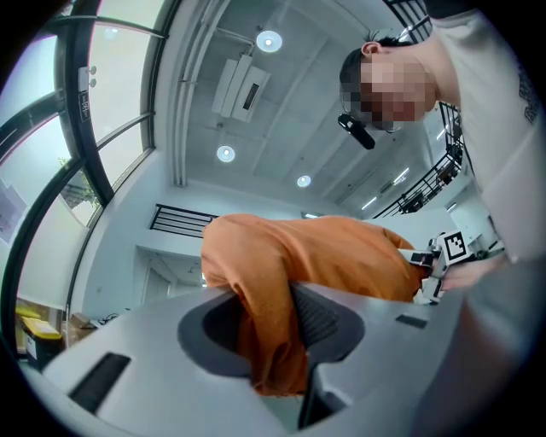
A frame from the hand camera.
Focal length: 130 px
need distance the surface at (293,165) to the surface at (190,209)
[a] 4.22m
[b] 8.57m
Answer:
[a]
need distance the surface at (273,173) to the surface at (388,176)
[a] 0.99m
[b] 6.54m
[c] 3.48m
[d] 1.86m
Answer:
[b]
need distance the surface at (171,224) to the surface at (253,125)
[a] 1.42m
[b] 3.93m
[c] 1.99m
[d] 2.80m
Answer:
[b]
